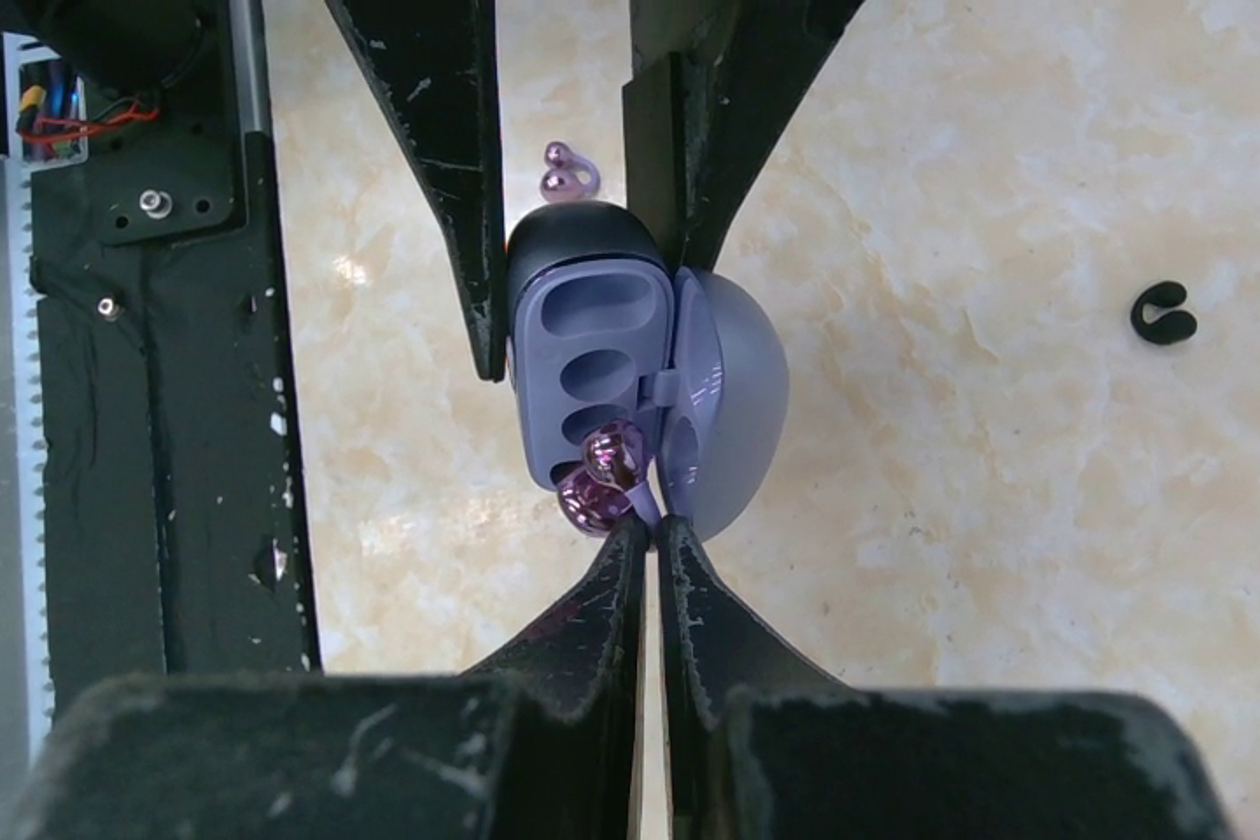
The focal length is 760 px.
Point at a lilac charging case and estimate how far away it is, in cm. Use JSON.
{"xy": [646, 345], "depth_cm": 12.8}
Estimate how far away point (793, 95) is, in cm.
10.9
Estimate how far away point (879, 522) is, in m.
0.323
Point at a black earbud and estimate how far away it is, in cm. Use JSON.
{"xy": [1173, 328], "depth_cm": 31.7}
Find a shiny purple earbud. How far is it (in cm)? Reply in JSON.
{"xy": [569, 182], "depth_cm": 34.6}
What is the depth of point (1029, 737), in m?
0.032
